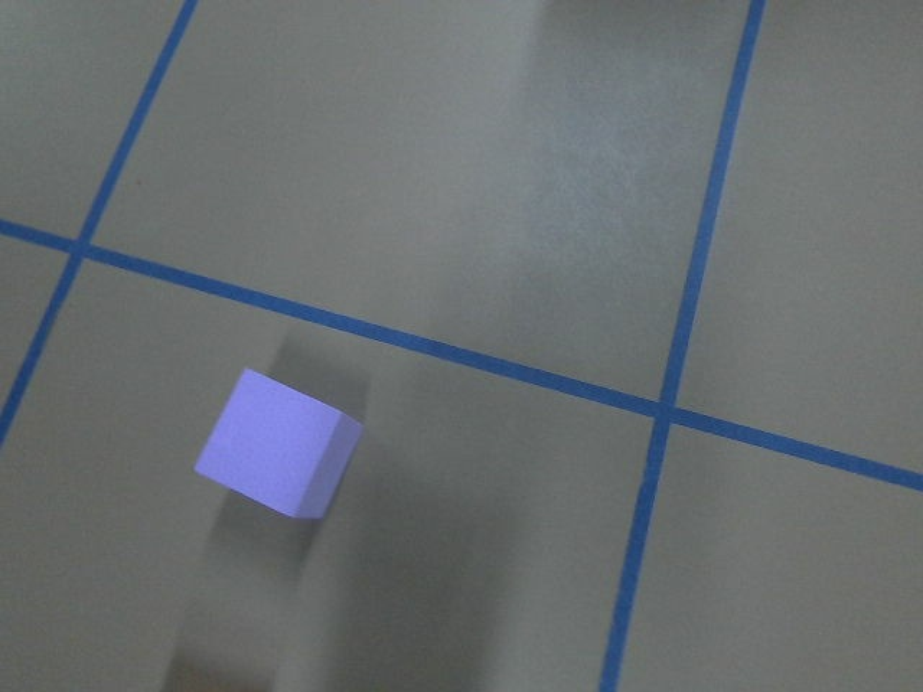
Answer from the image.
How wide is the purple block, so I know how far to open the claw, in cm? Reply in plain English.
Close to 8 centimeters.
How far does the camera sit from the purple block, in cm? Reply in plain English.
Roughly 35 centimeters from the viewpoint.
